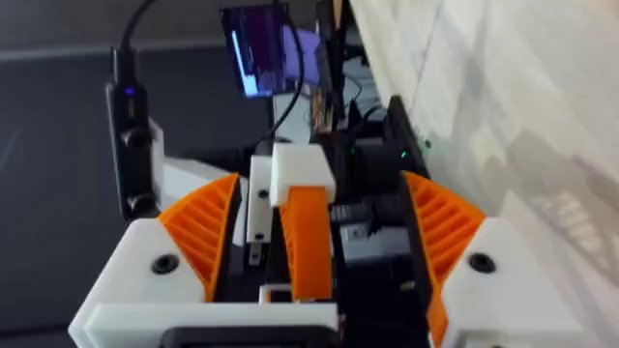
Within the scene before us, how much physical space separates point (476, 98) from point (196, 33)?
376.6 cm

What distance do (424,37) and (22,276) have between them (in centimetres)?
269.2

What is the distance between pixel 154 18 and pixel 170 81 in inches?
26.14

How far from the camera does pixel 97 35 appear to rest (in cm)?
345.8

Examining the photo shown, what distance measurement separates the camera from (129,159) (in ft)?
0.984

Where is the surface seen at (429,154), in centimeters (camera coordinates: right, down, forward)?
(13.1, -1.7, 40.0)

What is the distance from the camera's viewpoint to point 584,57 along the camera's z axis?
7.31 inches

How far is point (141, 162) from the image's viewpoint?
306 mm

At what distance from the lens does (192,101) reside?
3.188 m

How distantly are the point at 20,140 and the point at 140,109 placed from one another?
325.2 cm

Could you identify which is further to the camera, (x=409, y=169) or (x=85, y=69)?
(x=85, y=69)

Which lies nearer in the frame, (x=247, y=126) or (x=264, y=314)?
(x=264, y=314)

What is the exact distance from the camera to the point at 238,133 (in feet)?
9.806

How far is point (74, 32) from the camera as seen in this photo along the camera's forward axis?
11.153 ft

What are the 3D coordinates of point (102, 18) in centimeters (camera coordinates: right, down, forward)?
(-201.6, -143.1, 336.0)

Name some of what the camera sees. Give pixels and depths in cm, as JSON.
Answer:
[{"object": "purple-lit screen", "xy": [266, 48], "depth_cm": 216.0}]

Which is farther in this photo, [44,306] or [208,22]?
[208,22]

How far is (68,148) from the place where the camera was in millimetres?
2735
